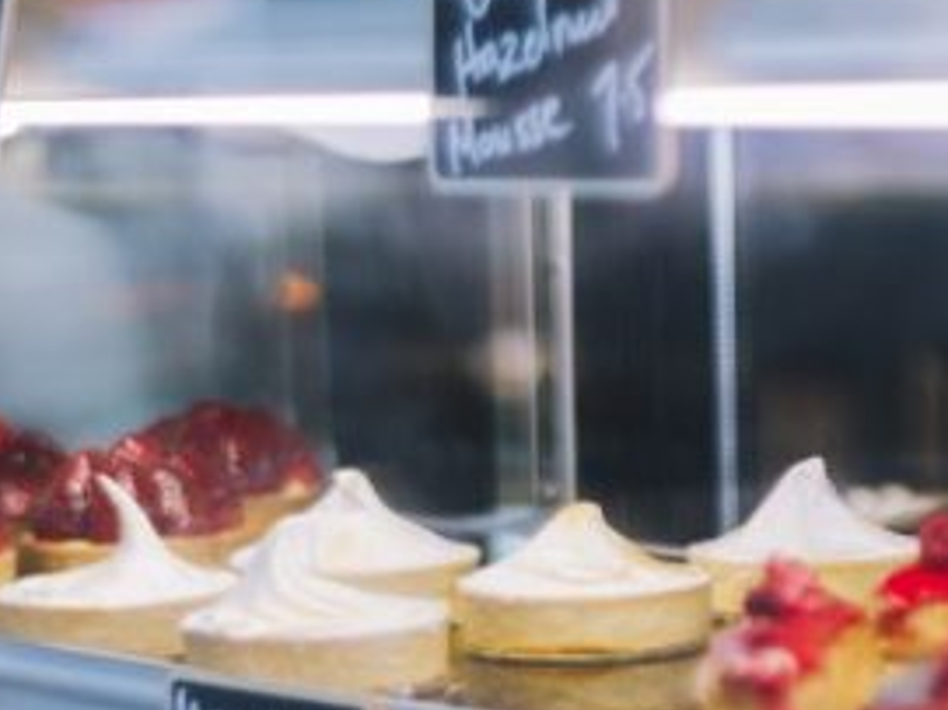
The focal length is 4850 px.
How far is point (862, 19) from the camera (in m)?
1.283
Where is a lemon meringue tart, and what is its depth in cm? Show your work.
Location: (316, 627)
Endpoints: (194, 613), (446, 648)
Apparent size = √((446 − 194)² + (648 − 613)²) = 254 px
Real size ≈ 8.0 cm
Depth = focal length × real size / apparent size = 4850 × 8.0 / 254 = 152.8 cm
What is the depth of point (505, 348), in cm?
205.2
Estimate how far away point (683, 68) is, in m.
1.318
